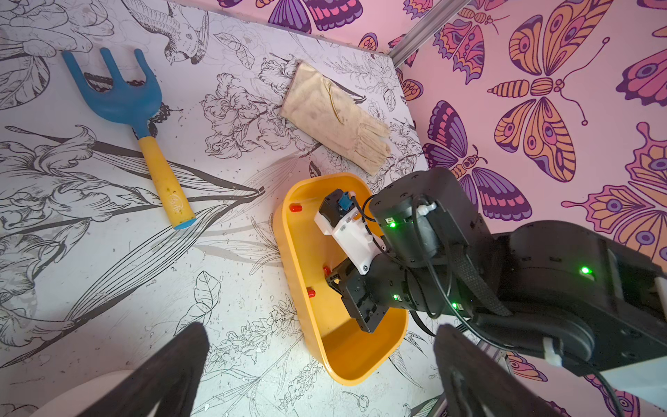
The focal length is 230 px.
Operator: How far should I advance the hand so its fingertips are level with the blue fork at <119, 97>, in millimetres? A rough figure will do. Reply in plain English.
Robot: In the pointing direction, the distance still to close between the jaws and the blue fork at <119, 97> is 215 millimeters.
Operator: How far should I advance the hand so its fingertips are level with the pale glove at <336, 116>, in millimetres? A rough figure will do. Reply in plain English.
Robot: In the pointing direction, the distance still to close between the jaws and the pale glove at <336, 116> is 423 millimeters.
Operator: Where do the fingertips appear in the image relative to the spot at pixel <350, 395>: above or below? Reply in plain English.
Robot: In the image, the fingertips are above the spot at pixel <350, 395>.
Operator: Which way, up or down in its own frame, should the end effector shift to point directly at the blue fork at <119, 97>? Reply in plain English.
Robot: In the end effector's frame, pointing straight at the blue fork at <119, 97> requires the gripper to move up.
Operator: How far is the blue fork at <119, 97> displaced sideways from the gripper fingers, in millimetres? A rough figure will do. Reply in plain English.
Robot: The TCP must translate sideways to align with the blue fork at <119, 97>, by 222 millimeters left.
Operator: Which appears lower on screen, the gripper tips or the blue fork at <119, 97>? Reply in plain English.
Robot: The gripper tips are lower in the 2D image.
